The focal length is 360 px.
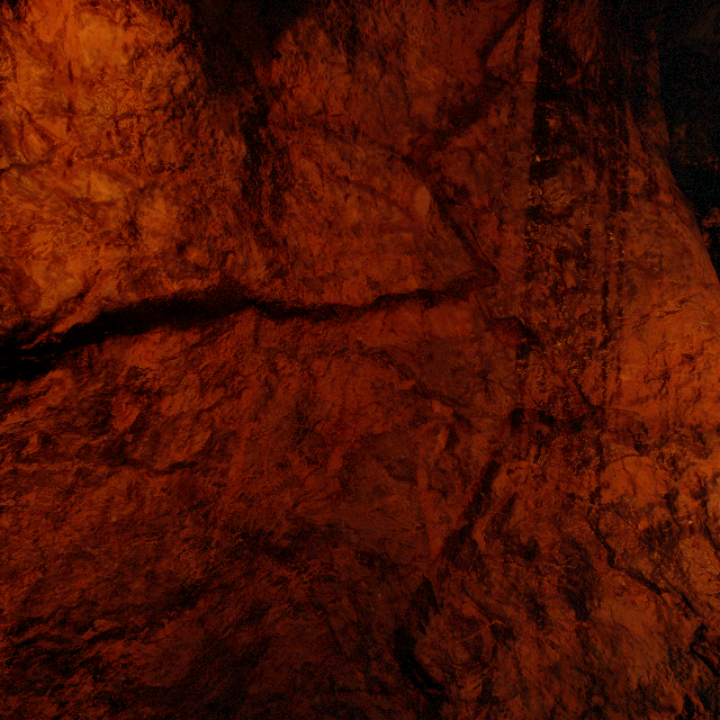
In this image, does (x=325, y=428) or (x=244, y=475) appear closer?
(x=244, y=475)

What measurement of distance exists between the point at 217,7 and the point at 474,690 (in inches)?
125

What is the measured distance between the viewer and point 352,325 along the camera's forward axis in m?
1.80

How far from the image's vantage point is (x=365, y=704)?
169 cm

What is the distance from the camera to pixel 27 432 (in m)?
1.28

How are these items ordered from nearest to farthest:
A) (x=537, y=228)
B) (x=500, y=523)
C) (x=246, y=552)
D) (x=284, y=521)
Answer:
(x=246, y=552) < (x=284, y=521) < (x=500, y=523) < (x=537, y=228)

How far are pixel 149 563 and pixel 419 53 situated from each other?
2.78m

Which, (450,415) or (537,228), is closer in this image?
(450,415)

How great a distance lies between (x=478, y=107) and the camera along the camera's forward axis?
198cm

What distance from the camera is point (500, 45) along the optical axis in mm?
1994

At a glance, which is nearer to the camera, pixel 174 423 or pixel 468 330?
pixel 174 423

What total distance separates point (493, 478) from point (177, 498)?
1512mm

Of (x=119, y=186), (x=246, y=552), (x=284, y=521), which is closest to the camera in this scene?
(x=119, y=186)

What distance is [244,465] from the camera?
5.06 ft

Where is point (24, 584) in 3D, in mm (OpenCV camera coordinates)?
(-1166, 779, 1250)

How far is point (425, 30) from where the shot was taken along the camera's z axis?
1983 mm

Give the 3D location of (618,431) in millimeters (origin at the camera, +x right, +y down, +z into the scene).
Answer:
(1415, 392, 1974)

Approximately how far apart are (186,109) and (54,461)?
141 centimetres

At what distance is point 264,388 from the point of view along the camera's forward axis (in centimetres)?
160

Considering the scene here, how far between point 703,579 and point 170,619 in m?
2.43

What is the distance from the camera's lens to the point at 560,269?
2072mm

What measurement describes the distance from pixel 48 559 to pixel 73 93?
5.54ft

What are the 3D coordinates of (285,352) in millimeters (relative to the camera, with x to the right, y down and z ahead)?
(-346, -34, 1667)
